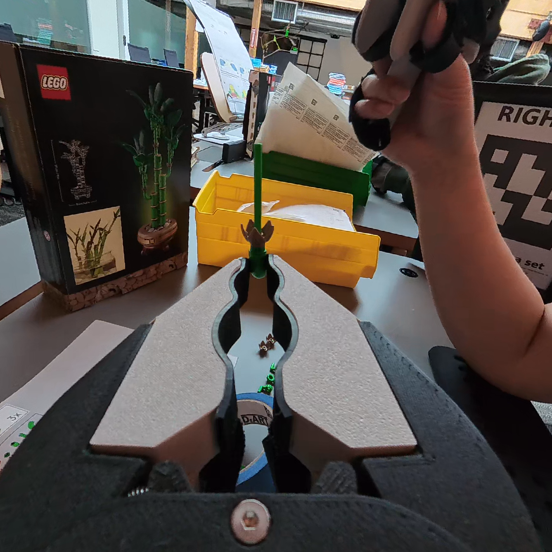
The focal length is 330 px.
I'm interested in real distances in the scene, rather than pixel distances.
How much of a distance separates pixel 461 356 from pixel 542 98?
39.0 cm

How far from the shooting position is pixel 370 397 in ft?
0.241

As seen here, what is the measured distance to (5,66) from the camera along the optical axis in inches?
10.81

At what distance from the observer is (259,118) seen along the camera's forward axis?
112.6 centimetres

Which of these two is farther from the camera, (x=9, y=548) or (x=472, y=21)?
(x=472, y=21)

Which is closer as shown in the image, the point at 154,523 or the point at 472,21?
the point at 154,523

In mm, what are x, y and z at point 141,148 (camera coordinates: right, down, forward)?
(-156, -144, 379)

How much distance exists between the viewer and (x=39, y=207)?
1.079 ft

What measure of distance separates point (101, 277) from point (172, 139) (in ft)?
0.624

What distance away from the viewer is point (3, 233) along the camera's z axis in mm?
505

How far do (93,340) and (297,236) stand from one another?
1.007ft

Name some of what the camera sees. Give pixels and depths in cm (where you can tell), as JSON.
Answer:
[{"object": "thin green stem", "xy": [257, 189], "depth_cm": 13.7}, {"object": "small brown leaf ring", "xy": [255, 235]}]

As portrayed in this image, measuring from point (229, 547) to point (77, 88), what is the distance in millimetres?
375

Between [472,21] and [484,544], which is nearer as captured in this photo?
[484,544]

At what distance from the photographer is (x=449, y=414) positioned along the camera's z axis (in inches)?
2.78

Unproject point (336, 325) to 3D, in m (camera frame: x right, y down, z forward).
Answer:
(0.016, 0.014, 0.095)

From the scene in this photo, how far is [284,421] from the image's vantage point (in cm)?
7.0

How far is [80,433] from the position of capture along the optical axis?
6.3 cm
